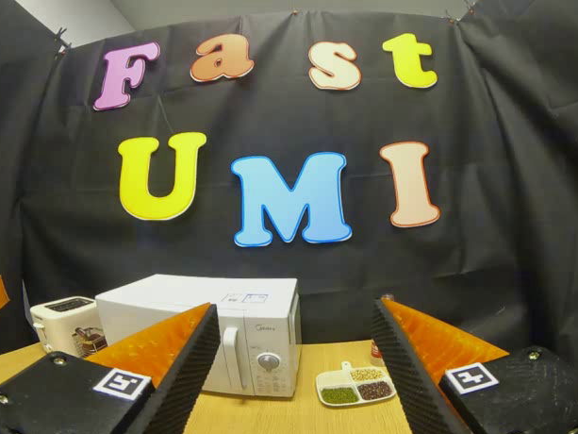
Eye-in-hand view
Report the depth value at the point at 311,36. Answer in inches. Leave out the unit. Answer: 36.8
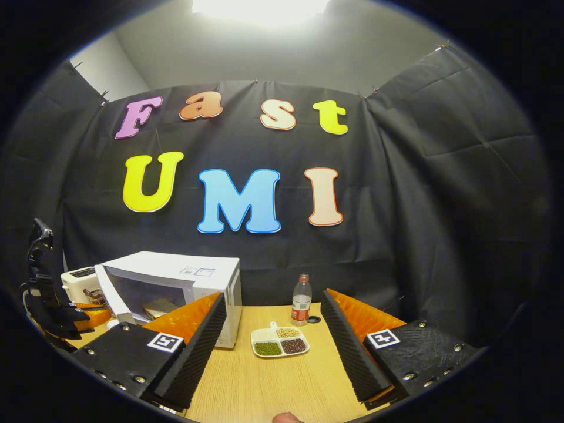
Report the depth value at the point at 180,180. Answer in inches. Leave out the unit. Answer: 28.6
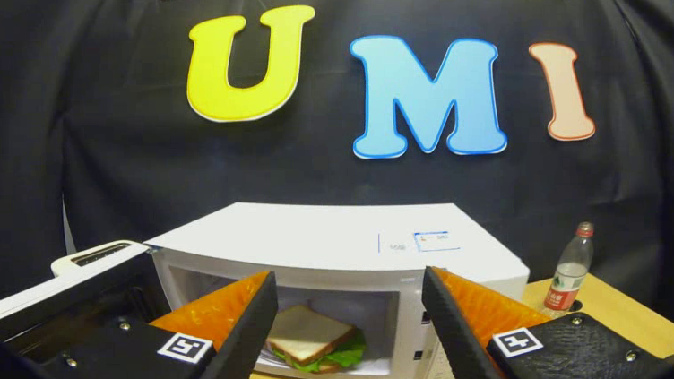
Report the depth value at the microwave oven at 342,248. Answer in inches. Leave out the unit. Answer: 11.8
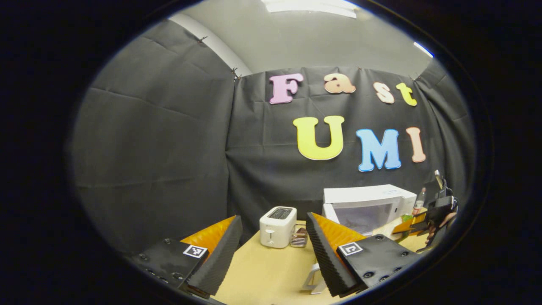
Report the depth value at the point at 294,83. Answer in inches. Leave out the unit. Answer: 39.7
